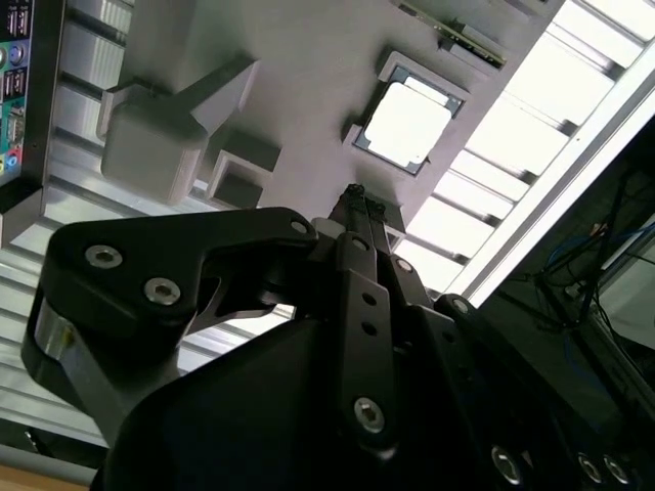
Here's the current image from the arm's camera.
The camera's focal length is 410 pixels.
Input: Determine whether point <636, 157> or point <631, 331> is closer to the camera.
Output: point <636, 157>
Input: Tell me the distance between the camera and point <19, 142>.
Output: approx. 26.0 centimetres
Input: How far apart are point <179, 325> and point <409, 55> in real space, point to point?
Output: approx. 22.5 centimetres
Input: Which is the closer of the two, point <409, 55> or point <179, 325>?
Output: point <179, 325>
